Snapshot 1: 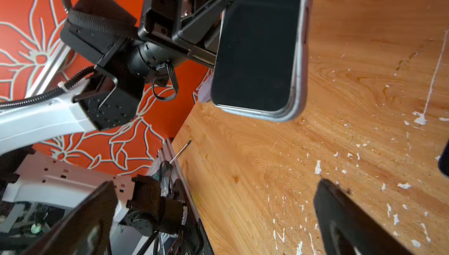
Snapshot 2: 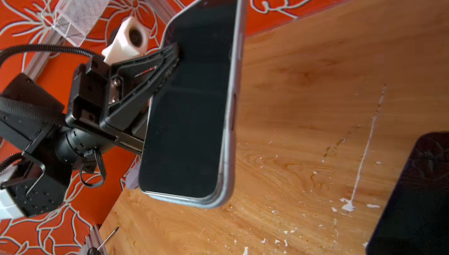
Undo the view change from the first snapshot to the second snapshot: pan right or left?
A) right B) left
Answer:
B
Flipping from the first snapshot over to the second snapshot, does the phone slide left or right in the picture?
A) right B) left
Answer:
B
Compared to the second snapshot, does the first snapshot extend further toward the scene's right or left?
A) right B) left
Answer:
B
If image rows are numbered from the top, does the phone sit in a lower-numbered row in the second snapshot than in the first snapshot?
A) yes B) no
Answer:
B
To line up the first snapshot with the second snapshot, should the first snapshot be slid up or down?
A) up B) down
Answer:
B
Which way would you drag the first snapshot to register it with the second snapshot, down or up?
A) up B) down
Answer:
B
